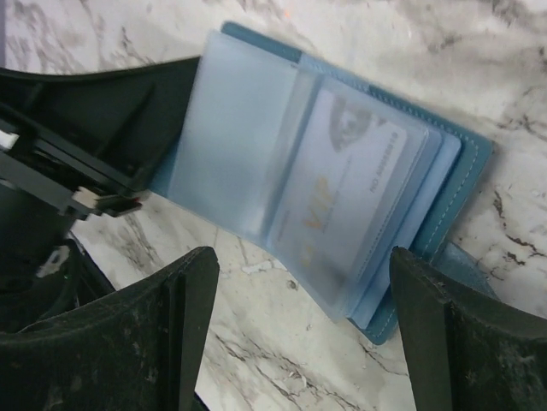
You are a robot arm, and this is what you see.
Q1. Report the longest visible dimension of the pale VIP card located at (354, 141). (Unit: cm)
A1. 8.5

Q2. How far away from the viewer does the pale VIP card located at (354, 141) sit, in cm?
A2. 15.8

